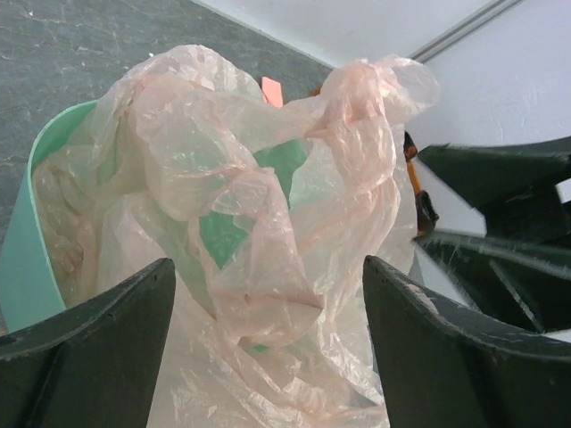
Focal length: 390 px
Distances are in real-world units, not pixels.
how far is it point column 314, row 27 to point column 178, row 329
82.3 cm
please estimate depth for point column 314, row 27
83.5 cm
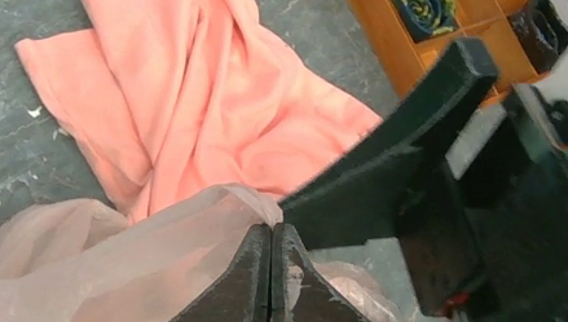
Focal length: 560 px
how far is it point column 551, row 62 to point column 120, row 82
49.5 cm
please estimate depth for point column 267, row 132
49.1 cm
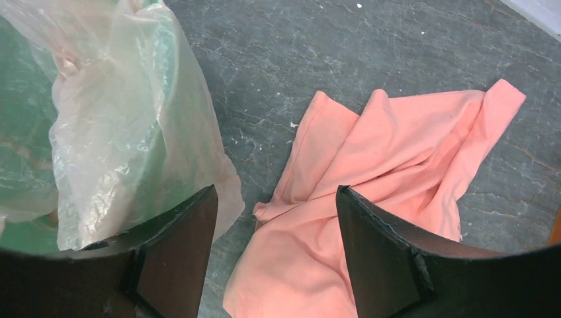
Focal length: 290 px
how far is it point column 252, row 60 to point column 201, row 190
28.6 cm
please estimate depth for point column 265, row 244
30.9 cm
